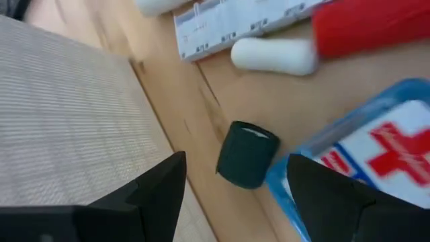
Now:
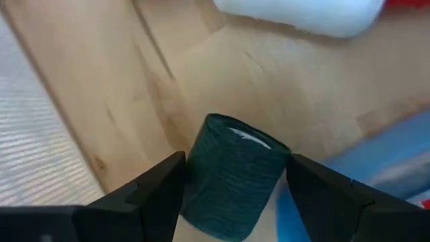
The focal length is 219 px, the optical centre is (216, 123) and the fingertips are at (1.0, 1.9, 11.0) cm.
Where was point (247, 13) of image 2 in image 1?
[251, 67]
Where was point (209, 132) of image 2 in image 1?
[232, 131]
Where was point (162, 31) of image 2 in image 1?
[212, 80]
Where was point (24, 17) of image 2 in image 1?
[146, 79]
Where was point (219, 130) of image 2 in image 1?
[238, 128]
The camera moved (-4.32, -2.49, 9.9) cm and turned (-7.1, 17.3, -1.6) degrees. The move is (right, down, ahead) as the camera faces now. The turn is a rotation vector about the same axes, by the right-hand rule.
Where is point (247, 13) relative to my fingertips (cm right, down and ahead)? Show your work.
In image 1: (251, 67)
Lens distortion: small
Corrected for the turn = (251, 67) rotated by (7.1, -17.3, 1.6) degrees = (186, 37)
Parallax in x = 186 - 247 = -61 px
Pixels from centre = 186 - 216 = -30 px
Depth = (focal length * move right - pixels from centre * move ahead) / parallax = (219 * (-4.32) - (-30) * 9.9) / (-61) = (-946.08 - (-297)) / (-61) = -649.08 / (-61) = 10.6 cm
Right of the camera = (x - centre x) * depth / focal length = (247 - 216) * 10.6 / 219 = 1.5 cm
Down from the camera = (y - centre y) * depth / focal length = (13 - 123) * 10.6 / 219 = -5.3 cm
Offset = (right, down, depth) - fingertips = (1.5, -5.3, 10.6) - (1.0, 1.9, 11.0) = (0.5, -7.2, -0.4) cm
Between the fingers? no
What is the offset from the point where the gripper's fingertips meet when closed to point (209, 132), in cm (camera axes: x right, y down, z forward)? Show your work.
In image 1: (232, 131)
Lens distortion: small
Corrected for the turn = (232, 131) rotated by (7.1, -17.3, 1.6) degrees = (165, 103)
Parallax in x = 165 - 209 = -44 px
Pixels from centre = 165 - 216 = -51 px
Depth = (focal length * move right - pixels from centre * move ahead) / parallax = (219 * (-4.32) - (-51) * 9.9) / (-44) = (-946.08 - (-504.9)) / (-44) = -441.18 / (-44) = 10.0 cm
Right of the camera = (x - centre x) * depth / focal length = (209 - 216) * 10.0 / 219 = -0.3 cm
Down from the camera = (y - centre y) * depth / focal length = (132 - 123) * 10.0 / 219 = 0.4 cm
Offset = (right, down, depth) - fingertips = (-0.3, 0.4, 10.0) - (1.0, 1.9, 11.0) = (-1.3, -1.5, -1.0) cm
Between the fingers? maybe
